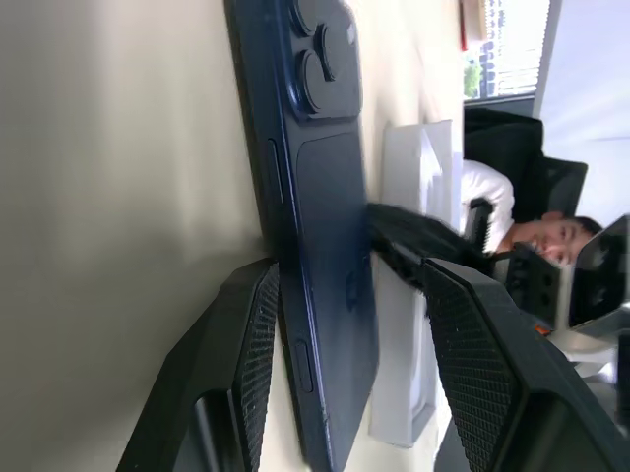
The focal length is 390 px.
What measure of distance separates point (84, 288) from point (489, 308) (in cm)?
7.1

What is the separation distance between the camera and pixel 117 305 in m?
0.07

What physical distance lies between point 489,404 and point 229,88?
87 millimetres

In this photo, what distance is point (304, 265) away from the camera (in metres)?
0.10

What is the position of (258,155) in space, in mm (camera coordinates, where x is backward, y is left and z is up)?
(-101, 15, 22)

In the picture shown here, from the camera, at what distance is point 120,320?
6.9 cm

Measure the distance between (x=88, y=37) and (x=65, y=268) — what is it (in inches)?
1.49

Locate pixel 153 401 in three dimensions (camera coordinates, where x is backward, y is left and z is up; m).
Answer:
(-0.060, 0.026, -0.026)

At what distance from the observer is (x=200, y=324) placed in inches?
2.88

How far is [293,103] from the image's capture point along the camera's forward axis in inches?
3.94

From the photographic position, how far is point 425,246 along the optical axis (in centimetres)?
17.4

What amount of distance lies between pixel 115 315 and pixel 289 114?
62 millimetres

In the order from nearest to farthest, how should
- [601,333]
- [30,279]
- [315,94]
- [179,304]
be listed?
1. [30,279]
2. [179,304]
3. [315,94]
4. [601,333]

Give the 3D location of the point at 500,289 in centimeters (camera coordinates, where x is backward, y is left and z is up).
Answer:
(-7.7, -3.7, -1.0)

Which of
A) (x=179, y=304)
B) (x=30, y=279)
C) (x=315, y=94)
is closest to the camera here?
(x=30, y=279)

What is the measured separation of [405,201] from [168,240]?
159 mm

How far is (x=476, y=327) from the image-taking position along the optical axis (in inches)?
2.77

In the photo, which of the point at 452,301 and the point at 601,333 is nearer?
the point at 452,301

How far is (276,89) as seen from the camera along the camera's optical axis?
94mm

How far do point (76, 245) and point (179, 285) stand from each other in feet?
0.07

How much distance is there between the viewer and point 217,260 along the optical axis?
90 mm

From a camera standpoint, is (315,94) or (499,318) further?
(315,94)

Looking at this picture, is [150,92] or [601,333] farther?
[601,333]
